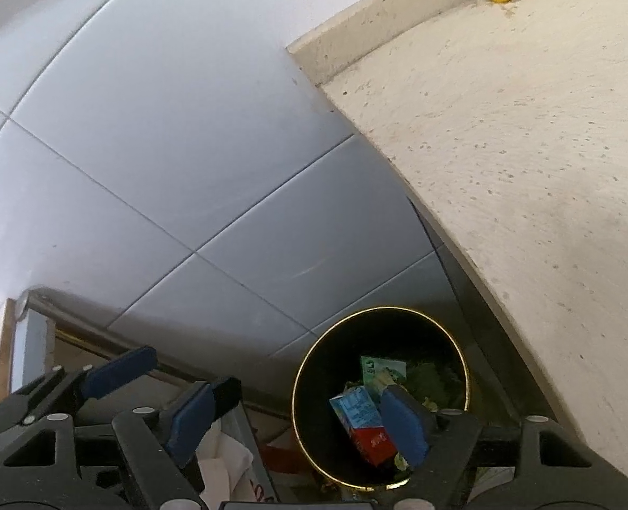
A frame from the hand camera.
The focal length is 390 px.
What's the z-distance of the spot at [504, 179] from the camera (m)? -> Close to 0.183 metres.
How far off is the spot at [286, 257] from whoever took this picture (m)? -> I'd say 0.470 metres.
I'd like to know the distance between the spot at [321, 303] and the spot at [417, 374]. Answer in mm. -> I'd say 167 millimetres.
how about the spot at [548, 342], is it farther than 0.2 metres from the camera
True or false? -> false
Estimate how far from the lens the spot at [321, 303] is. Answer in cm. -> The camera is 55.2 centimetres from the spot at [321, 303].
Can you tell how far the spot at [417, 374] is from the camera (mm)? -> The depth is 498 millimetres.
